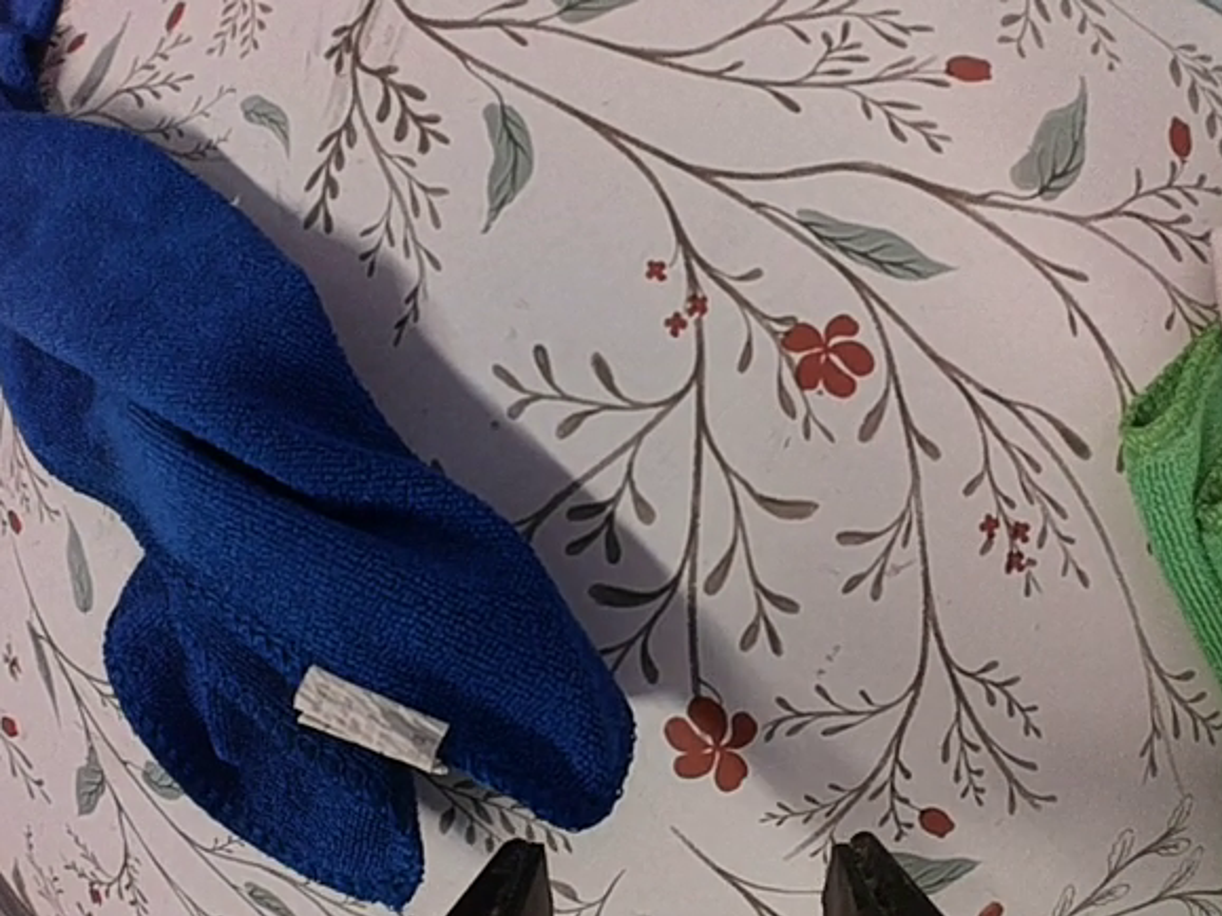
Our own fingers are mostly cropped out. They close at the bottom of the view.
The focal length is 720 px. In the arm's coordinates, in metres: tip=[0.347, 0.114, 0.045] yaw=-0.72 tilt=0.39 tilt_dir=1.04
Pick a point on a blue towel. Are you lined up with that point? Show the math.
Blue towel: at (180, 385)
Going straight down, the gripper lands at: (702, 762)
Gap right in the image ≈ -0.084 m
Gap up in the image ≈ 0.074 m
Image right, in the arm's axes = (cos(yaw), sin(yaw)) = (cos(-0.72), sin(-0.72)) = (0.752, -0.659)
Image up, in the arm's axes = (-sin(yaw), cos(yaw)) = (0.659, 0.752)
Move = gap right × image right + gap up × image up = -0.084 × (0.752, -0.659) + 0.074 × (0.659, 0.752) = (-0.014, 0.111) m
Goal = tip + move = (0.347, 0.114) + (-0.014, 0.111) = (0.333, 0.225) m
Length of the move = √((-0.014)² + 0.111²) = 0.112 m
Lined up (within 0.02 m)? 0.112 ≥ 0.02, so no
